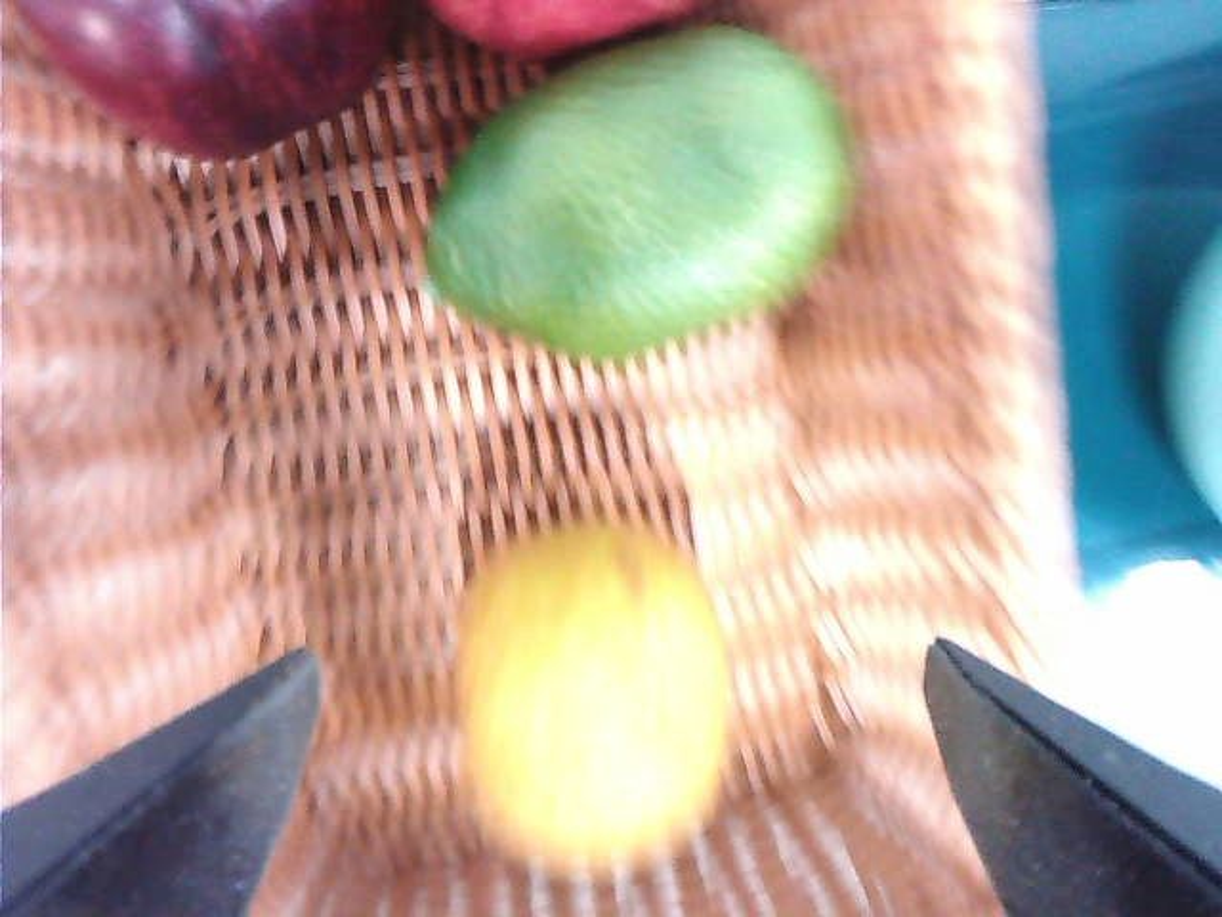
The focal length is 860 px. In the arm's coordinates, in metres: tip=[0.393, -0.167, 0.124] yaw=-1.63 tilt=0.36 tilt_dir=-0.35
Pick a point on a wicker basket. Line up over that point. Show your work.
Wicker basket: at (270, 453)
Where the gripper would land: (608, 614)
Offset right in the picture: about -0.074 m
Offset up in the picture: about 0.031 m
Picture right, in the arm's axes = (cos(yaw), sin(yaw)) = (cos(-1.63), sin(-1.63)) = (-0.059, -0.998)
Picture up, in the arm's axes = (-sin(yaw), cos(yaw)) = (0.998, -0.059)
Move = offset right * picture right + offset up * picture up = -0.074 * (-0.059, -0.998) + 0.031 * (0.998, -0.059) = (0.035, 0.072) m
Target = tip + move = (0.393, -0.167) + (0.035, 0.072) = (0.428, -0.095) m
Length of the move = sqrt(0.035^2 + 0.072^2) = 0.080 m
Lined up before the move (within 0.02 m)? 0.080 >= 0.02, so no
